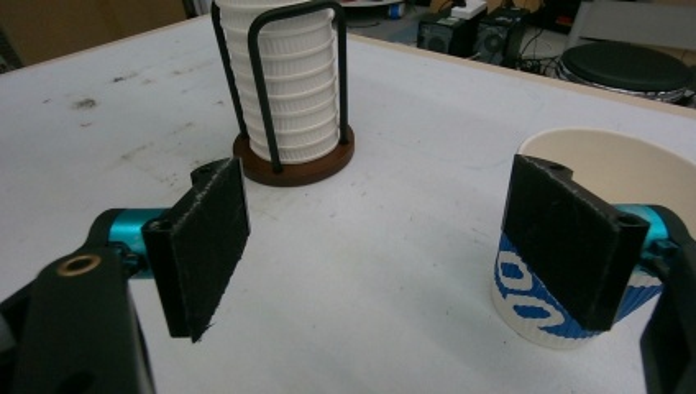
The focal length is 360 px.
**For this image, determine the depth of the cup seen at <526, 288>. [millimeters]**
164

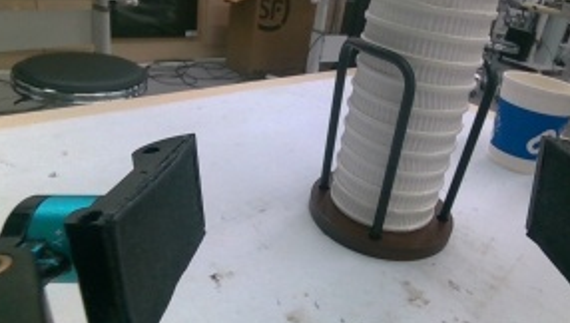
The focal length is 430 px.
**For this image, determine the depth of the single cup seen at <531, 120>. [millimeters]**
402

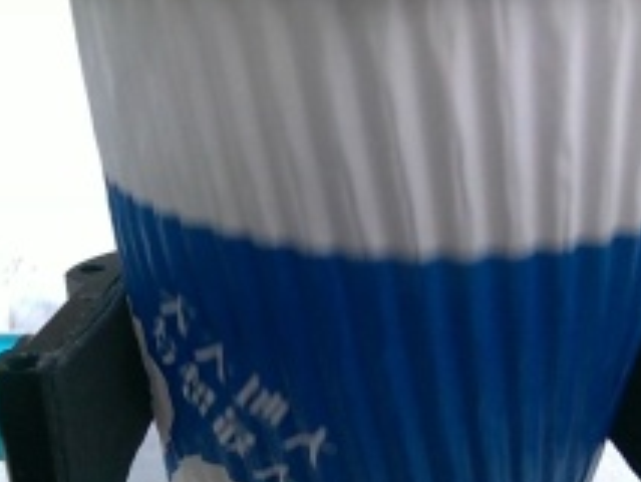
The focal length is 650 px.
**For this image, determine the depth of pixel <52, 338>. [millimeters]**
74

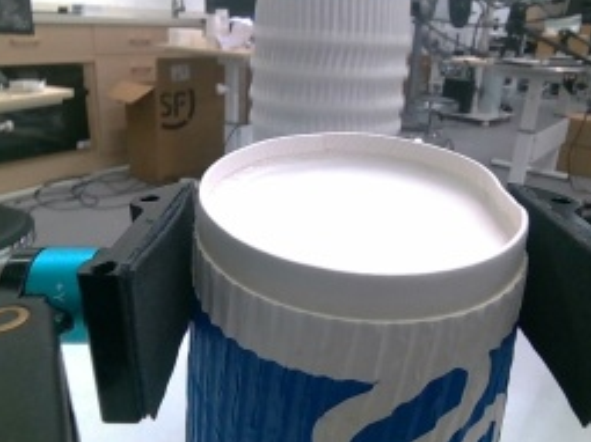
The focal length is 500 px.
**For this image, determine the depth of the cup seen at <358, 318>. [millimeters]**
71

